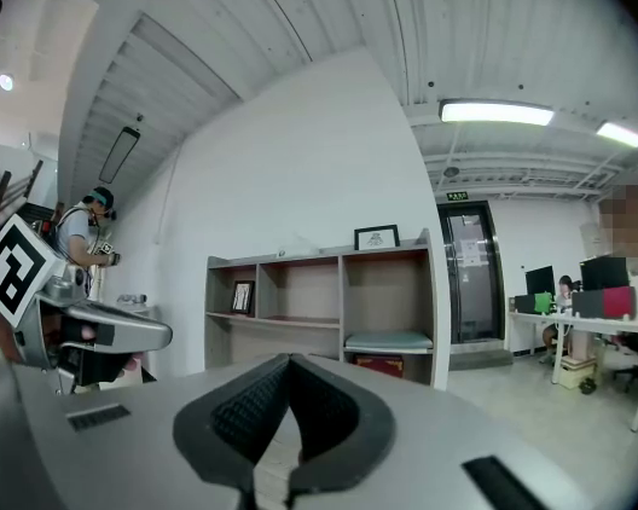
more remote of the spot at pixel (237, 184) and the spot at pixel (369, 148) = spot at pixel (237, 184)
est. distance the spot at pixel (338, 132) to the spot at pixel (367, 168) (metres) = 0.275
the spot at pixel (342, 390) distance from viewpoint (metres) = 0.068
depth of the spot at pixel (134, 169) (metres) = 1.743
